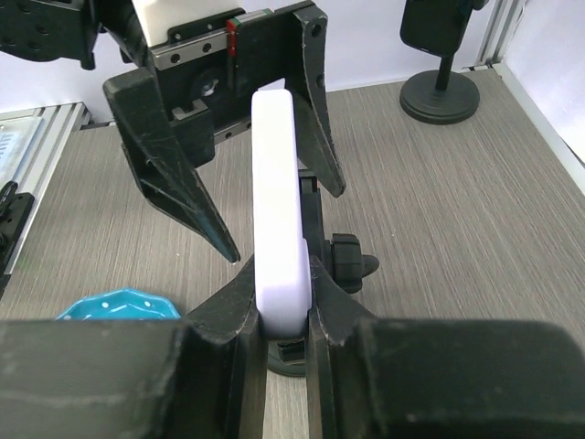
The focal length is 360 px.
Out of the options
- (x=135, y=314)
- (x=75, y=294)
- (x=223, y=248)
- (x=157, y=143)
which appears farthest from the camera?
(x=75, y=294)

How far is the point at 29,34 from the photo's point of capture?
0.223 metres

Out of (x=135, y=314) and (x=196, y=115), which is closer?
(x=196, y=115)

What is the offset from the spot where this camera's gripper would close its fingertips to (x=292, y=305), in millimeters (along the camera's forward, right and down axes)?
(-65, 3, 2)

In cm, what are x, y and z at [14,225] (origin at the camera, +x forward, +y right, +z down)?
(47.4, -37.5, 0.8)

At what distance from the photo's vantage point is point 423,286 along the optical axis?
0.373 m

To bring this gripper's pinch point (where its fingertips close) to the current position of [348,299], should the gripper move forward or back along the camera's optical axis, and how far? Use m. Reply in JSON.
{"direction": "back", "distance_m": 0.056}

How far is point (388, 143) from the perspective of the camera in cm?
49.6

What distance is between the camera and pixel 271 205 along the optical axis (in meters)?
0.090

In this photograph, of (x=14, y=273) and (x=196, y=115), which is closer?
(x=196, y=115)

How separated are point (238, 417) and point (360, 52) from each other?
0.638m

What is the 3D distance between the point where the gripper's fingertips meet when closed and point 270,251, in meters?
0.065

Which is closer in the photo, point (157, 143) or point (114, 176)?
point (157, 143)

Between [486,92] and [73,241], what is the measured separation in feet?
2.037

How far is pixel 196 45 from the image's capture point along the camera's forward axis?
0.650 ft

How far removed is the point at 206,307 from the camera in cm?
8.7

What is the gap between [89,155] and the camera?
0.557 metres

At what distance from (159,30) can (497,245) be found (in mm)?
379

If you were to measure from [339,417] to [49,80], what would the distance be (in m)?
0.749

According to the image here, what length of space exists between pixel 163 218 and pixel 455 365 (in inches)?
18.60

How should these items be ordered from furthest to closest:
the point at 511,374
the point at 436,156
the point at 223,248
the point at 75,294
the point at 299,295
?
the point at 436,156, the point at 75,294, the point at 223,248, the point at 299,295, the point at 511,374

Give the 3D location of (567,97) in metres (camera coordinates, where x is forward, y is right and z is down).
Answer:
(0.487, 0.375, -0.167)

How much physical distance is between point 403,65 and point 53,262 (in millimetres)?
623

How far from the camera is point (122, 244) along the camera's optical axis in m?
0.449

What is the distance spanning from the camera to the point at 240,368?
6.1 centimetres

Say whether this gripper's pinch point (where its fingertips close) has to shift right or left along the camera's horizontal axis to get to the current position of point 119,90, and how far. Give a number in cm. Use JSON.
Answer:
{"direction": "left", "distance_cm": 7.9}

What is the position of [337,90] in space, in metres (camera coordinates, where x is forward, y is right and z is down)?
(0.577, 0.071, -0.208)
